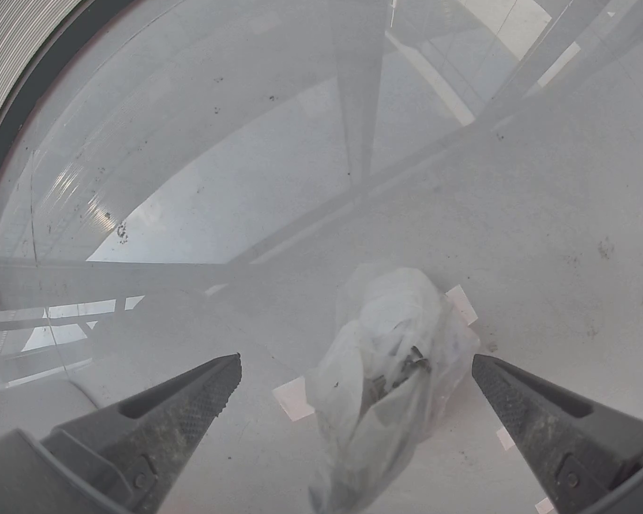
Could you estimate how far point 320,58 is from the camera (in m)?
0.175

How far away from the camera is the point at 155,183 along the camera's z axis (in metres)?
0.189

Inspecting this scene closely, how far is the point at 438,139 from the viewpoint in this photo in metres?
0.149

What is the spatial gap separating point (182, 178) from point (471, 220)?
22.1 cm

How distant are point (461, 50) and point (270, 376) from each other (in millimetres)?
306

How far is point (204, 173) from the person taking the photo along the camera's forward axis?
181 mm

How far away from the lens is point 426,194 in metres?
0.148

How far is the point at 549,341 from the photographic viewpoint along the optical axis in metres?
0.119

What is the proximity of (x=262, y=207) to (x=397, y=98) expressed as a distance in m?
0.131

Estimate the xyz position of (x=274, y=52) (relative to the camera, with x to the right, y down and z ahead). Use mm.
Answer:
(-50, -186, 183)

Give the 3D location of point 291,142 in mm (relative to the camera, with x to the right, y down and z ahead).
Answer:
(-24, -84, 171)

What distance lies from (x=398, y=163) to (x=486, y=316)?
117 millimetres

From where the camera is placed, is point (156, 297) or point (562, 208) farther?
point (156, 297)

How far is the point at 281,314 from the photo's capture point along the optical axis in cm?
15.7

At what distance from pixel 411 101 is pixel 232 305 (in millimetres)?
198

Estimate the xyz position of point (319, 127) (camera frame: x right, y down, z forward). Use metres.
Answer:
(-0.003, -0.096, 0.168)

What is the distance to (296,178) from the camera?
16.7 cm

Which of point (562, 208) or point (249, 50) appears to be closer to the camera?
point (562, 208)

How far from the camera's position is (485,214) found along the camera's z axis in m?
0.138

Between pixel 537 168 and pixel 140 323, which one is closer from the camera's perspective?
pixel 537 168

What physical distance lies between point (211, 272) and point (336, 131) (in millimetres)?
136
